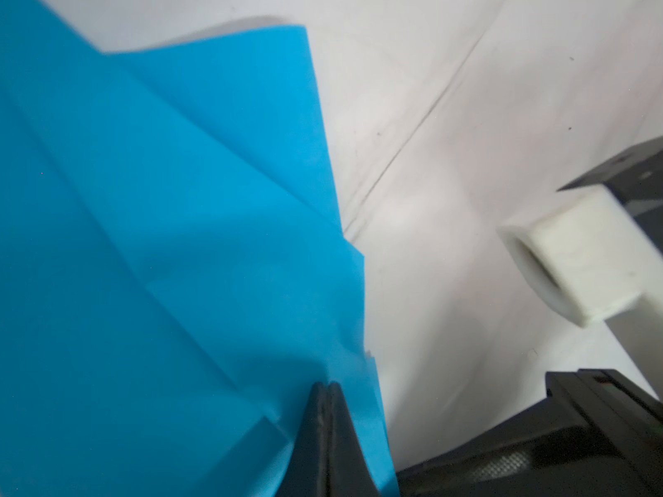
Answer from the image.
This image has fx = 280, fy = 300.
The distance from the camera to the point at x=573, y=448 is 10 cm.
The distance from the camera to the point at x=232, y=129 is 7 cm.
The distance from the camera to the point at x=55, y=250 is 6 cm.
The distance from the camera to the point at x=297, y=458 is 7 cm.
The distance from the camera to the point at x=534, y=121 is 13 cm.
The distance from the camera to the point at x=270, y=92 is 8 cm.
